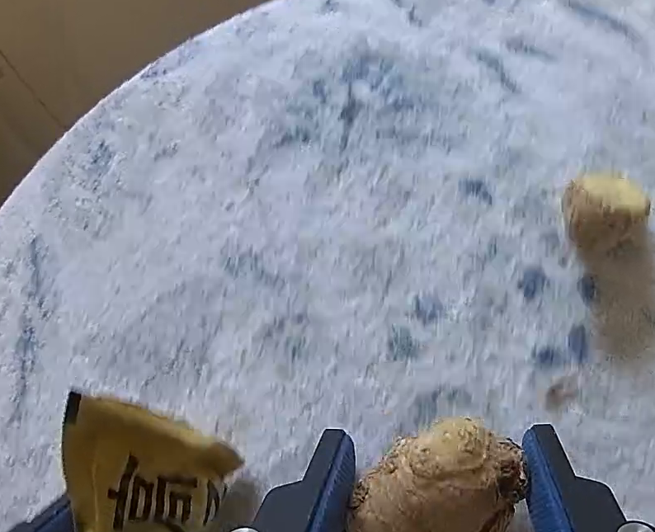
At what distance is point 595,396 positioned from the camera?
11.1cm

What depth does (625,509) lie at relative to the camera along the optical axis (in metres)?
0.097

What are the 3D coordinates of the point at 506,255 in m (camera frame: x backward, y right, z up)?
(-0.133, 0.049, 0.003)

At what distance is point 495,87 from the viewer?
0.160 m

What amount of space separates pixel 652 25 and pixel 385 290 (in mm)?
159

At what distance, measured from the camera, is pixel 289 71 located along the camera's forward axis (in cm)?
18.4

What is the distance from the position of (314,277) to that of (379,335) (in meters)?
0.025

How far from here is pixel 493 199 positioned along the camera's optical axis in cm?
14.2

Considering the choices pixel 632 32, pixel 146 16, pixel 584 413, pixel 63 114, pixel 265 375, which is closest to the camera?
pixel 584 413

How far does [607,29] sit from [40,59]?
0.753 meters

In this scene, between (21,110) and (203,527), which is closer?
(203,527)

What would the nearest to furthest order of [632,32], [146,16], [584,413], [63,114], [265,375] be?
[584,413], [265,375], [632,32], [146,16], [63,114]

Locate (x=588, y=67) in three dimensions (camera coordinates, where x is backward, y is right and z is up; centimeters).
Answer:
(-15.7, 9.0, 7.5)

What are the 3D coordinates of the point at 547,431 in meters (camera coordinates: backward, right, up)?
(-0.100, 0.047, -0.036)

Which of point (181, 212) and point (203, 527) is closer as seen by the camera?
point (203, 527)

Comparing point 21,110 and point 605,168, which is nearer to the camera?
point 605,168

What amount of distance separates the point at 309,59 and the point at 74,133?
0.109 metres

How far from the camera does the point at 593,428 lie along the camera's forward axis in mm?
108

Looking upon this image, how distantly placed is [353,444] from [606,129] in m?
0.125

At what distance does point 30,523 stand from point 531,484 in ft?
0.435

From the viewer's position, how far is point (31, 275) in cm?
17.3

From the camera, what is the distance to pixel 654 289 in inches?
4.67

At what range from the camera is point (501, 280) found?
5.13 inches
